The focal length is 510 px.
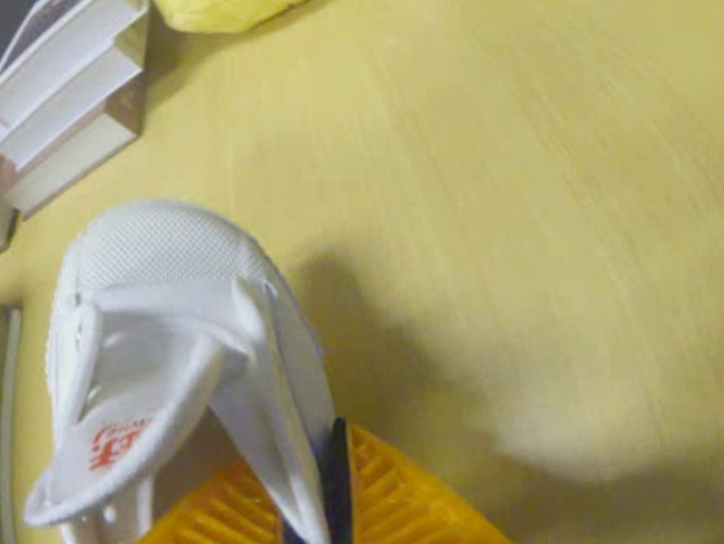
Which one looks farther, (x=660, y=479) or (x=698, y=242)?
(x=698, y=242)

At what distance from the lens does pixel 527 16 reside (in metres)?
0.251

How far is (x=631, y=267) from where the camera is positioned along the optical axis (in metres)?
0.179

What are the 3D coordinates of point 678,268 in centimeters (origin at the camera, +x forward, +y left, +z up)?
(17.0, -12.2, -0.1)

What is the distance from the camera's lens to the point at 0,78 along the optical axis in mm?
317

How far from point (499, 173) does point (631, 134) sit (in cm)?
6.6

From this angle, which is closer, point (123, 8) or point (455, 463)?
point (455, 463)

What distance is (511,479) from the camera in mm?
166

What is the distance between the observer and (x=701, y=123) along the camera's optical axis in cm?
18.3

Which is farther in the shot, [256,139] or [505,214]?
[256,139]

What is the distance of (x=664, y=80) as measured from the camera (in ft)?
0.652

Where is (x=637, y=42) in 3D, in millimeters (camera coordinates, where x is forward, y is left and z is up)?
(212, -147, 132)

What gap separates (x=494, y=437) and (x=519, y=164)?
13.3cm

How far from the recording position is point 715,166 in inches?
6.88

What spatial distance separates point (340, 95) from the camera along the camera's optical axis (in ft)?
0.949

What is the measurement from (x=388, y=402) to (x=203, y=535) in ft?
0.375

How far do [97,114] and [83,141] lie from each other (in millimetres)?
31

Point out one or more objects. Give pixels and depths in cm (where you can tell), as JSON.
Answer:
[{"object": "white shoe", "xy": [179, 359]}, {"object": "yellow bench", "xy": [640, 203], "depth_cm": 18.6}]
